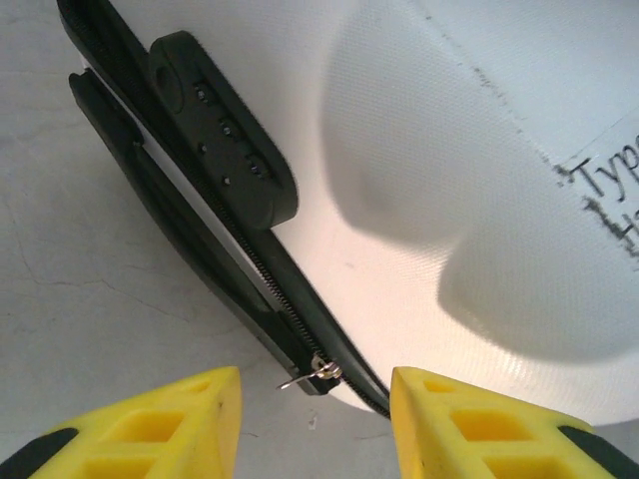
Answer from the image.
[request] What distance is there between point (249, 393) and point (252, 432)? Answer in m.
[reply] It comes to 0.02 metres.
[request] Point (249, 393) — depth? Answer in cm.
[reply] About 25 centimetres.
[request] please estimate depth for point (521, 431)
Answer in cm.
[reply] It's 6 centimetres away.
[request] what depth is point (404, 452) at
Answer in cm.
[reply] It's roughly 8 centimetres from the lens.
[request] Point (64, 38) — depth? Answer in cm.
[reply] I'd estimate 30 centimetres.
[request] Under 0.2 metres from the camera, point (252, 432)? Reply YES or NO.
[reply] NO
